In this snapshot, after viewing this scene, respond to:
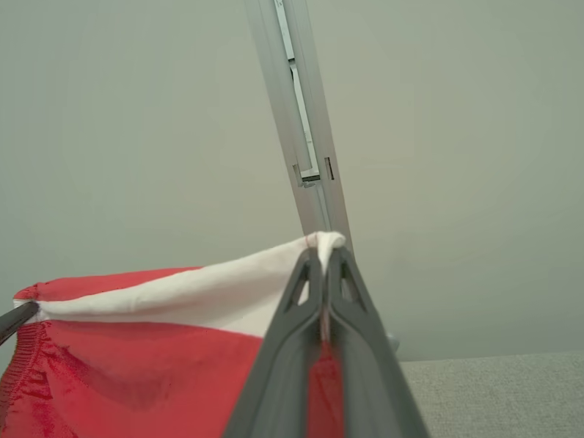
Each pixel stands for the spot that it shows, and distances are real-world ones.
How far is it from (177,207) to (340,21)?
12.21 inches

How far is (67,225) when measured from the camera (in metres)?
0.58

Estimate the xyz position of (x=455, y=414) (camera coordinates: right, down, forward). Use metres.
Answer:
(0.105, 0.125, 0.221)

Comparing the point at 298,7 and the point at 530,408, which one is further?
the point at 298,7

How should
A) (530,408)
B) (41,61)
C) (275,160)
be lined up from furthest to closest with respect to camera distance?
1. (41,61)
2. (275,160)
3. (530,408)

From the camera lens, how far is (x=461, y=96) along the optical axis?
1.229ft

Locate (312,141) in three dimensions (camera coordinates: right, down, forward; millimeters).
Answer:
(25, -91, 427)

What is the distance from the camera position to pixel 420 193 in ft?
1.34

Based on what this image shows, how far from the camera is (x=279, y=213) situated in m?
0.46

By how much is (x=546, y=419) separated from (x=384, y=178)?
276mm

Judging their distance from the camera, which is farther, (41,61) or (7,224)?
(7,224)

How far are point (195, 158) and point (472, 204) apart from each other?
344 millimetres

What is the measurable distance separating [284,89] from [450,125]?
0.19m

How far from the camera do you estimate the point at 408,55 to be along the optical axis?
0.38 meters

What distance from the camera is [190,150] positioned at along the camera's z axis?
1.574 ft

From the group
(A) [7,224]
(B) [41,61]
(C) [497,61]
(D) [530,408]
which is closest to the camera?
(D) [530,408]

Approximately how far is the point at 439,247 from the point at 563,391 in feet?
0.70

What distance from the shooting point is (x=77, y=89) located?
0.51 meters

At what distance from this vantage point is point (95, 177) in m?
0.54

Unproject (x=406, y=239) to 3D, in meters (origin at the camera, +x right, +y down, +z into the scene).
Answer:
(0.137, 0.025, 0.424)

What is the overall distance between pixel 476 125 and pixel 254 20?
0.28 meters

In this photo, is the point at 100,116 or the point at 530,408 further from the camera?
the point at 100,116

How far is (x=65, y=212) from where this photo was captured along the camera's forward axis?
0.58m
